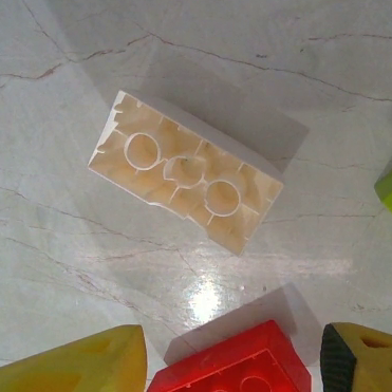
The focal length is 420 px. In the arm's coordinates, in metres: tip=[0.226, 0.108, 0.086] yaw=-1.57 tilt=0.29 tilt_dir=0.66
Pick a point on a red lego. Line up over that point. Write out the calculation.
Red lego: pixel (243, 369)
Spot straight below the gripper: (267, 233)
Gap right in the picture ≈ -0.007 m
Gap up in the picture ≈ -0.049 m
Picture right, in the arm's axes = (cos(yaw), sin(yaw)) = (cos(-1.57), sin(-1.57)) = (0.001, -1.000)
Picture up, in the arm's axes = (-sin(yaw), cos(yaw)) = (1.000, 0.001)
Move = gap right × picture right + gap up × picture up = -0.007 × (0.001, -1.000) + (-0.049) × (1.000, 0.001) = (-0.049, 0.007) m
Goal = tip + move = (0.226, 0.108) + (-0.049, 0.007) = (0.177, 0.115) m
Length of the move = √((-0.049)² + 0.007²) = 0.049 m
Lined up to begin with (within 0.02 m)? 0.049 ≥ 0.02, so no
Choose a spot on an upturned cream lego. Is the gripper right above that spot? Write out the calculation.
Upturned cream lego: pixel (185, 186)
Spot straight below the gripper: (267, 233)
Gap right in the picture ≈ -0.028 m
Gap up in the picture ≈ 0.022 m
Picture right, in the arm's axes = (cos(yaw), sin(yaw)) = (cos(-1.57), sin(-1.57)) = (0.001, -1.000)
Picture up, in the arm's axes = (-sin(yaw), cos(yaw)) = (1.000, 0.001)
Move = gap right × picture right + gap up × picture up = -0.028 × (0.001, -1.000) + 0.022 × (1.000, 0.001) = (0.022, 0.028) m
Goal = tip + move = (0.226, 0.108) + (0.022, 0.028) = (0.248, 0.136) m
Length of the move = √(0.022² + 0.028²) = 0.036 m
Lined up (within 0.02 m)? 0.036 ≥ 0.02, so no
